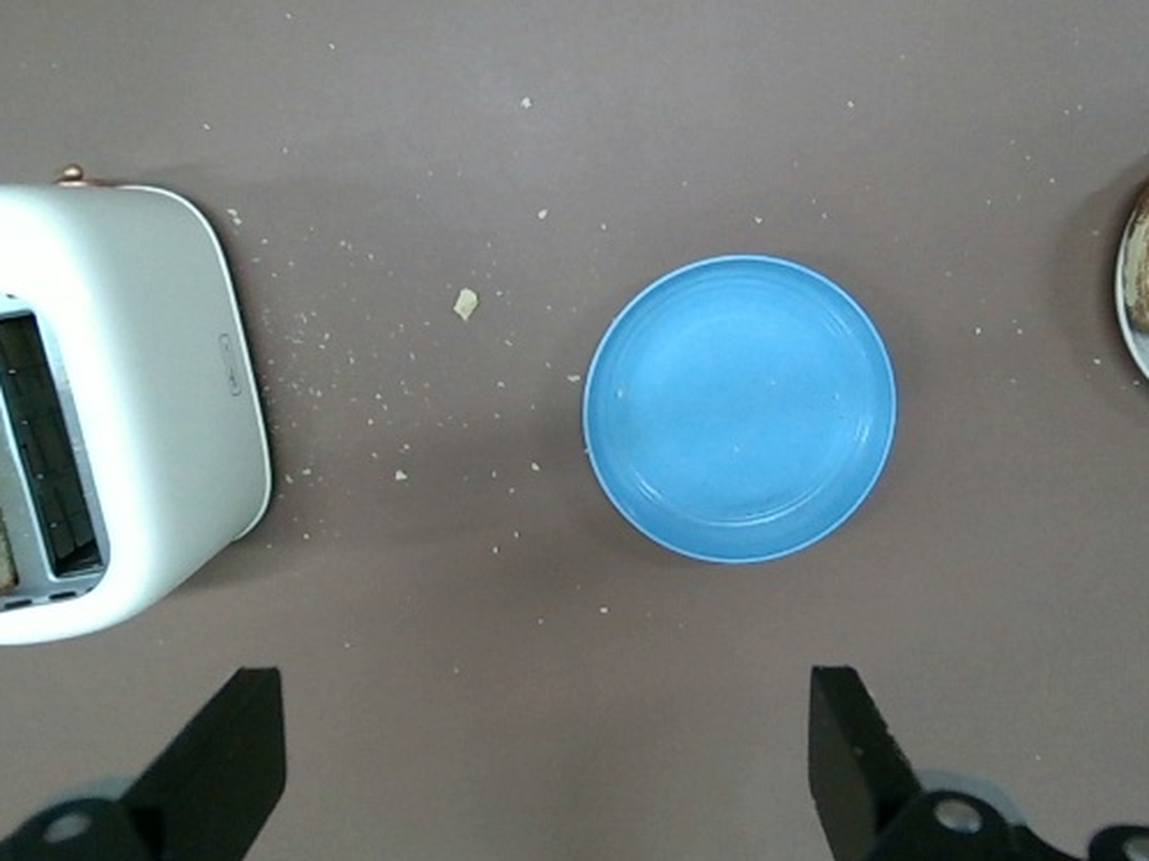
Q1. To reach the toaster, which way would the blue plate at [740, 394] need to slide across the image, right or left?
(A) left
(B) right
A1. (A)

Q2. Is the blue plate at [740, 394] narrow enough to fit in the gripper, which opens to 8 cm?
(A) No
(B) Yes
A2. (A)

